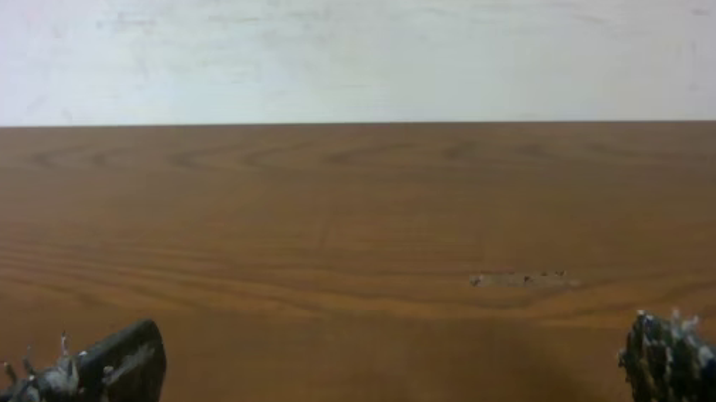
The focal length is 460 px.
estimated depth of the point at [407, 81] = 58.8 cm.
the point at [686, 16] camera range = 49.7 cm.
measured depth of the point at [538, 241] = 38.2 cm.
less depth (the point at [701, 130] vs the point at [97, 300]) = The point at [97, 300].
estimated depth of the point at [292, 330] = 32.5 cm.
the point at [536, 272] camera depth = 35.0 cm.
